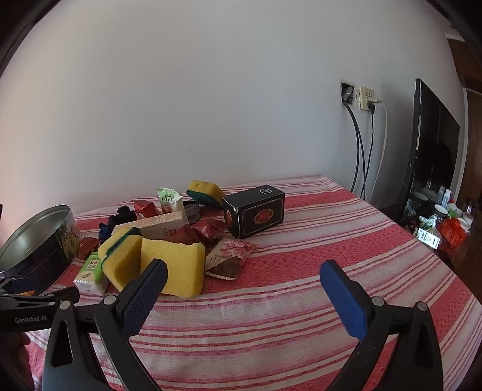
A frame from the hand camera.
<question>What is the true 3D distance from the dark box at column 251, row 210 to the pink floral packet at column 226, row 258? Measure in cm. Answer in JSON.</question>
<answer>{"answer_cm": 8.0}</answer>
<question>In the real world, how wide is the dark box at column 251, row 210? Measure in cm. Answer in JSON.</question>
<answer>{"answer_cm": 6.8}</answer>
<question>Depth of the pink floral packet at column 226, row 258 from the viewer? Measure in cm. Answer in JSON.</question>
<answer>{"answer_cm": 22.0}</answer>
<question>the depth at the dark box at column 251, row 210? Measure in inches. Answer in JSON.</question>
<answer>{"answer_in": 10.5}</answer>
